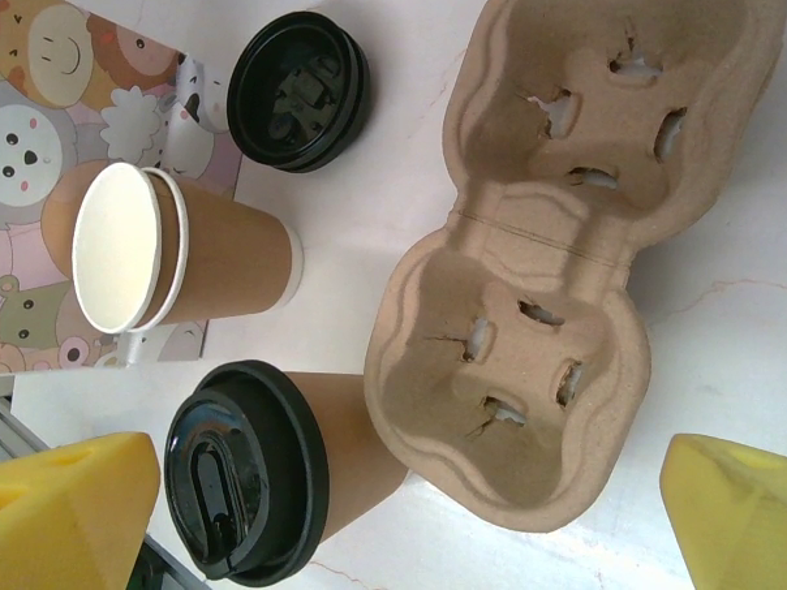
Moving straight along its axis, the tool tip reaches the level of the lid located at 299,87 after 256 mm.
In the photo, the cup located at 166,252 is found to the left of the gripper.
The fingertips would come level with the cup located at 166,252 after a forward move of 153 mm.
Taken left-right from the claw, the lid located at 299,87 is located 66 mm to the left.
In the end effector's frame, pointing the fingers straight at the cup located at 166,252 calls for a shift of 116 mm to the left and 26 mm down.
